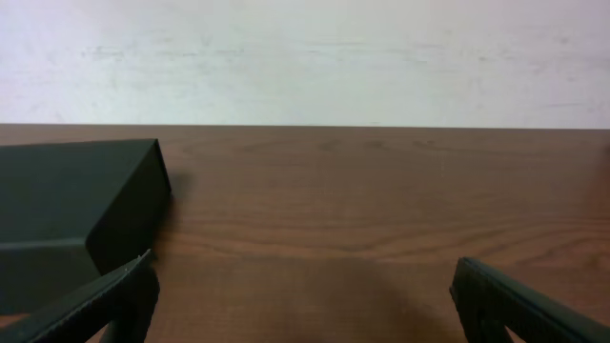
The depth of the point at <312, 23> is 52.0 cm.
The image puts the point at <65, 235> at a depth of 23.6 cm.
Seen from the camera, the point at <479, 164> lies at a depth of 48.3 cm.
